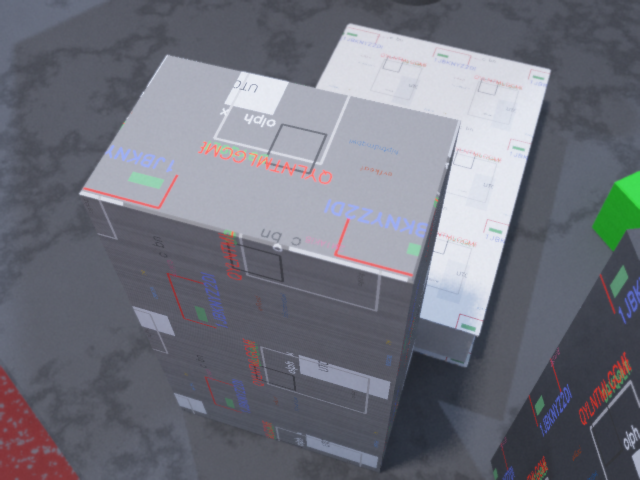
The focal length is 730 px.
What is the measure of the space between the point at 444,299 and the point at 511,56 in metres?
0.214

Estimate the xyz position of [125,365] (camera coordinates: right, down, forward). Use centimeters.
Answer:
(-9.6, 6.2, 35.9)

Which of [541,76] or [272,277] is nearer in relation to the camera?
[272,277]

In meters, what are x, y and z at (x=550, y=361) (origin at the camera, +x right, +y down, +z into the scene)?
(0.075, 0.040, 0.239)

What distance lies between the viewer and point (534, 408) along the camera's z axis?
260 millimetres

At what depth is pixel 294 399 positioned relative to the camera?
0.285 meters

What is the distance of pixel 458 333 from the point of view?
33.5cm

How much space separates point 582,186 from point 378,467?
0.203 meters

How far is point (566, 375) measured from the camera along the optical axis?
226 millimetres

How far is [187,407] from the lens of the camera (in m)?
0.339

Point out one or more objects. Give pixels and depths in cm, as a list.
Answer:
- box (276,248): 19.5 cm

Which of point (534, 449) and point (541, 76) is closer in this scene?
point (534, 449)

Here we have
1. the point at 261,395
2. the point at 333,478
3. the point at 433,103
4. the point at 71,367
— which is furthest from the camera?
the point at 433,103

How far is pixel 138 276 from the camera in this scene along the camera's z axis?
238 millimetres

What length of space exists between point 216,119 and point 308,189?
0.039 meters

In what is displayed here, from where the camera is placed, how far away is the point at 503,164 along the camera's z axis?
38.0cm

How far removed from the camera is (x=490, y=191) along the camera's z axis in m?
0.370

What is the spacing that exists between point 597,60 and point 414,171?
32.1cm
